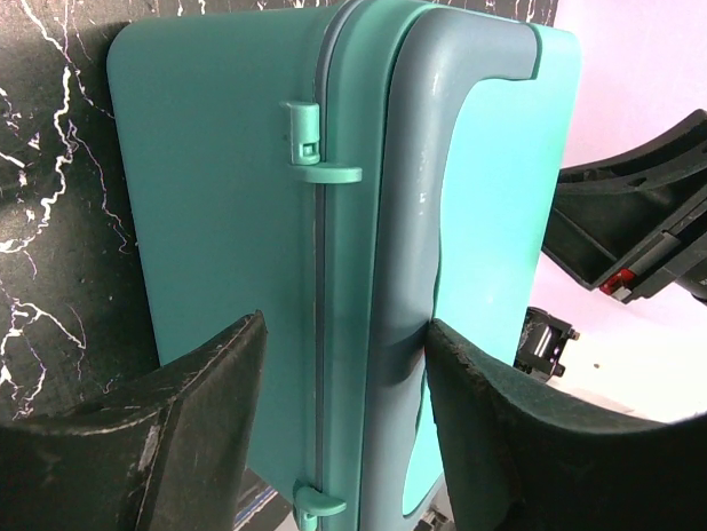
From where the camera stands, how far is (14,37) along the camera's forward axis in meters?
0.159

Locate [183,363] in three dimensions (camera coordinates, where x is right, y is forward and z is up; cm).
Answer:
(-3.8, 9.9, -2.2)

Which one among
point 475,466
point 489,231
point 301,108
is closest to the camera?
point 475,466

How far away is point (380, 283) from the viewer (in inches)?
4.85

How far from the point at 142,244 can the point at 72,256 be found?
0.097 feet

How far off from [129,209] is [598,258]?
255 mm

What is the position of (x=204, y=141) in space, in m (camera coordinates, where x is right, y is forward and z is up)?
(-0.050, 0.148, 0.041)

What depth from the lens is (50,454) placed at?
0.152ft

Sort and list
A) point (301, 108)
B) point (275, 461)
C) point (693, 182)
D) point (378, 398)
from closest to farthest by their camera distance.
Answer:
point (301, 108) → point (378, 398) → point (275, 461) → point (693, 182)

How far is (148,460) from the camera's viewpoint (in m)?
0.065

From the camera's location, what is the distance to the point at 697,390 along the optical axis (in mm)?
706

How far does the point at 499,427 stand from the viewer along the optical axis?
0.074m

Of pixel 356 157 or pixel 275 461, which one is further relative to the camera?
pixel 275 461

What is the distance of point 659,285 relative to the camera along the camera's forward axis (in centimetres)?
24.4

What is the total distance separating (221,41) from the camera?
5.30 inches

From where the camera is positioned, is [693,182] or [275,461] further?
[693,182]

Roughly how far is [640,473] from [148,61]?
180mm

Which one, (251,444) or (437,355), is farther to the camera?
(251,444)

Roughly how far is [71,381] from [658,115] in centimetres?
73.4

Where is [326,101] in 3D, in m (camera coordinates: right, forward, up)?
(-0.007, 0.109, 0.040)

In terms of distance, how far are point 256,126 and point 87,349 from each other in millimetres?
155

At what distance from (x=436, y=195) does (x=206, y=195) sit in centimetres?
8.3

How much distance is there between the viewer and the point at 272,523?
15.76 inches
